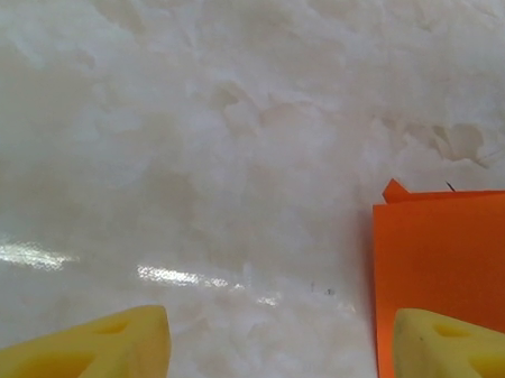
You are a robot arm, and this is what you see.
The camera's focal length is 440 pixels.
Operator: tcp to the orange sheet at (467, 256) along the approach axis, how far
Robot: 9.7 cm
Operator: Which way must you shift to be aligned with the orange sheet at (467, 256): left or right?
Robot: right
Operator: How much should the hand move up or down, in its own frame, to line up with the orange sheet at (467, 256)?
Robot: down by 5.4 cm
